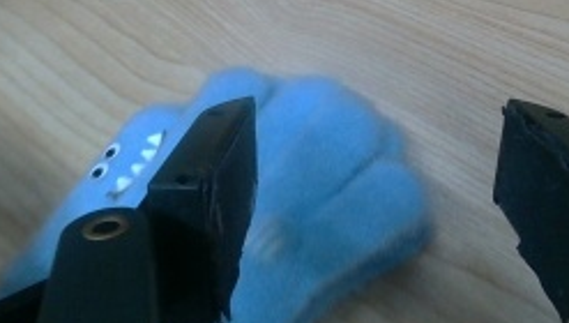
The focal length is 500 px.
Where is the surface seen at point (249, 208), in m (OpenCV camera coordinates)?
(-0.007, 0.009, 0.101)

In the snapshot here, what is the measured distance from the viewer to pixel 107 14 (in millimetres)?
193

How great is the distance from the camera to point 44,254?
122mm

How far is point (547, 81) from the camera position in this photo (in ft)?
0.473

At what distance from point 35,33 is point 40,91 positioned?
29 mm

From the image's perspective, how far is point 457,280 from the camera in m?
0.128

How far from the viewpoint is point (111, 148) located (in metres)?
0.145

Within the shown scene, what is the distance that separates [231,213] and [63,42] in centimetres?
13.9

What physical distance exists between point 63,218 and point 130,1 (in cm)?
10.3

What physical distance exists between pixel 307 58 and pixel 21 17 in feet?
0.388

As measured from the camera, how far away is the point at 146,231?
0.071 meters

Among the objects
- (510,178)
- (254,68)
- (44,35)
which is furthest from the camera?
(44,35)

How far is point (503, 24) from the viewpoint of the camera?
0.511 feet

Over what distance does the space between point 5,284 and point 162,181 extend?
0.317ft

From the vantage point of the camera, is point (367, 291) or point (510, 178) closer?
point (510, 178)

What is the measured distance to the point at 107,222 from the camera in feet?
0.241

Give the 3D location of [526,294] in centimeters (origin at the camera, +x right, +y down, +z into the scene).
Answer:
(6.0, 3.3, 12.3)

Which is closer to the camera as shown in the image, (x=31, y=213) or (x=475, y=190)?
(x=475, y=190)

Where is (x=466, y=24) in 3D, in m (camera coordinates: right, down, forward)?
(0.061, -0.046, 0.159)

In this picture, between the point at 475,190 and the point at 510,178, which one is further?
the point at 475,190

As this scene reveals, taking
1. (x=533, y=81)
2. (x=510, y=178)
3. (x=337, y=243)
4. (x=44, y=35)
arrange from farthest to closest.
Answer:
(x=44, y=35) > (x=533, y=81) > (x=337, y=243) > (x=510, y=178)

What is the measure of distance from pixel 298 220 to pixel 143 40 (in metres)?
0.101

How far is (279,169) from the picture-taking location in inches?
5.06
